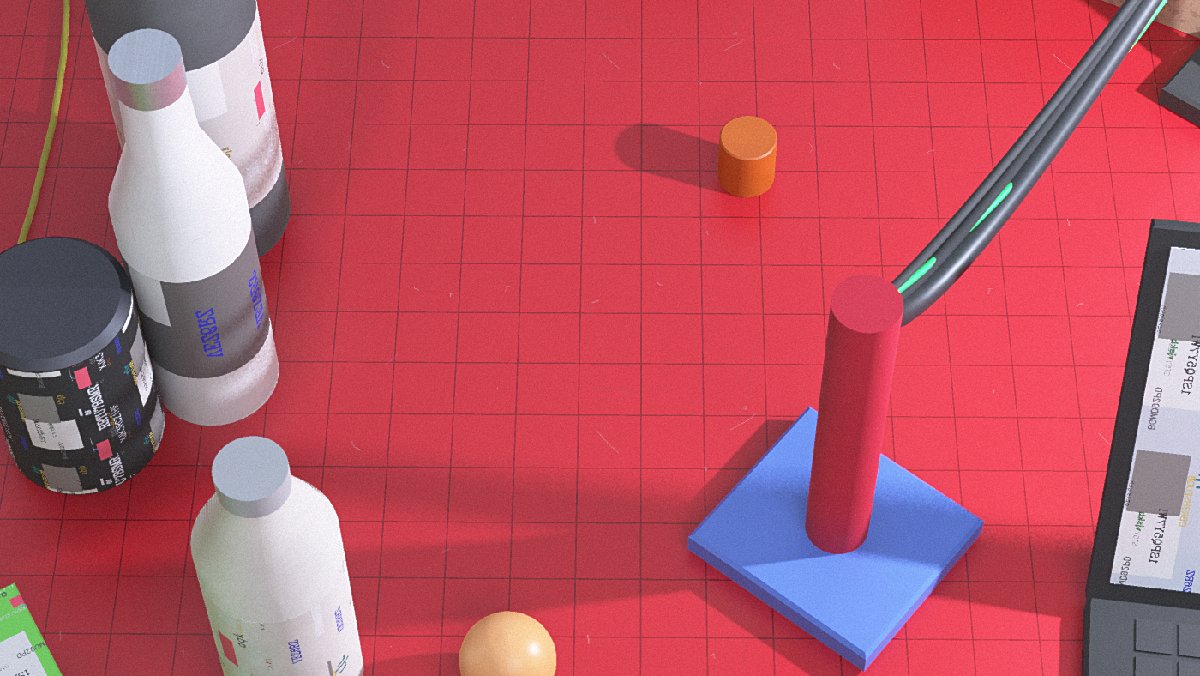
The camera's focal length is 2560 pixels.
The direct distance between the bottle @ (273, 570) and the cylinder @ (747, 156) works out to 37.1 centimeters.
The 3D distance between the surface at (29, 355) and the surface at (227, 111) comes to 15.4 centimeters.
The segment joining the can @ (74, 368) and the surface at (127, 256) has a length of 5.5 centimeters.
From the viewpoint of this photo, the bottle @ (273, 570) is 102.2 centimeters away.
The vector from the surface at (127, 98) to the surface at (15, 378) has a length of 14.8 centimeters.
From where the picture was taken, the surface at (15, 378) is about 111.8 centimeters away.
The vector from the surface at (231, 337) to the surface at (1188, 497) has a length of 43.5 centimeters.
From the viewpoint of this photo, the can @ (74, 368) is 111.5 centimeters away.
